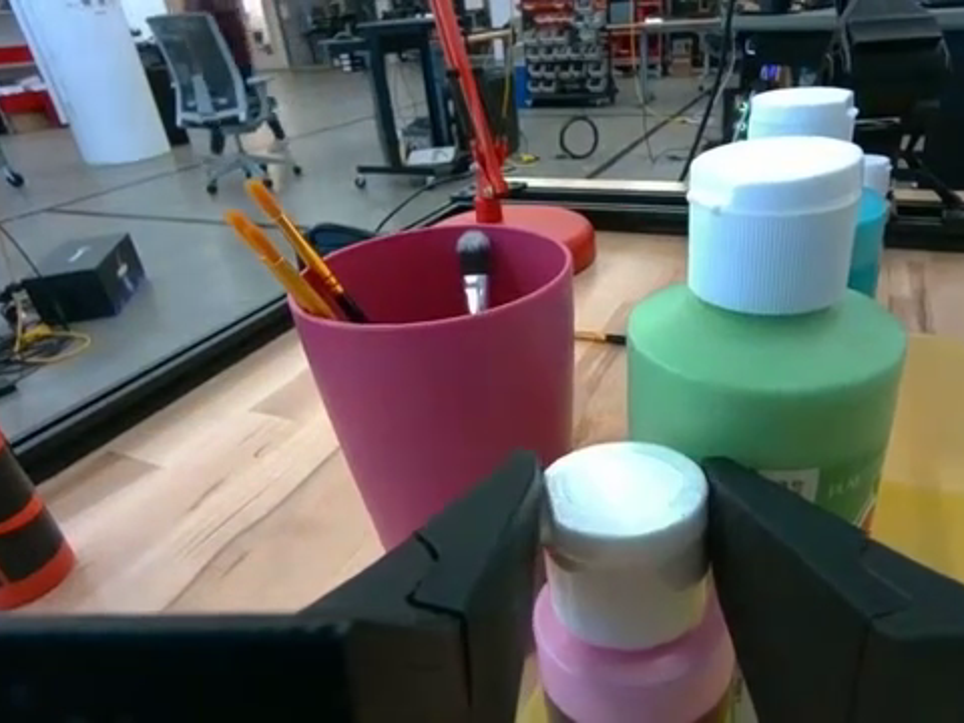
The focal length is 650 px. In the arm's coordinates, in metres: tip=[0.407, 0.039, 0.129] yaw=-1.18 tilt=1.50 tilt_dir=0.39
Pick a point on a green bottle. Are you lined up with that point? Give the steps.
Green bottle: pixel (768, 344)
Where the gripper would land if lowered vertically: (622, 480)
Gap right in the image ≈ 0.023 m
Gap up in the image ≈ 0.003 m
Image right, in the arm's axes = (cos(yaw), sin(yaw)) = (cos(-1.18), sin(-1.18)) = (0.381, -0.925)
Image up, in the arm's axes = (-sin(yaw), cos(yaw)) = (0.925, 0.381)
Move = gap right · image right + gap up · image up = 0.023 · (0.381, -0.925) + 0.003 · (0.925, 0.381) = (0.012, -0.020) m
New position = tip + move = (0.407, 0.039) + (0.012, -0.020) = (0.419, 0.019) m
Length of the move = √(0.012² + (-0.020)²) = 0.023 m
Lined up (within 0.02 m)? 0.023 ≥ 0.02, so no
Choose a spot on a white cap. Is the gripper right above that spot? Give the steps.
White cap: pixel (621, 527)
Where the gripper would land if lowered vertically: (622, 480)
Gap right in the image ≈ -0.001 m
Gap up in the image ≈ -0.017 m
Image right, in the arm's axes = (cos(yaw), sin(yaw)) = (cos(-1.18), sin(-1.18)) = (0.381, -0.925)
Image up, in the arm's axes = (-sin(yaw), cos(yaw)) = (0.925, 0.381)
Move = gap right · image right + gap up · image up = -0.001 · (0.381, -0.925) + (-0.017) · (0.925, 0.381) = (-0.016, -0.006) m
New position = tip + move = (0.407, 0.039) + (-0.016, -0.006) = (0.391, 0.033) m
Length of the move = √((-0.016)² + (-0.006)²) = 0.017 m
Lined up (within 0.02 m)? 0.017 < 0.02, so yes
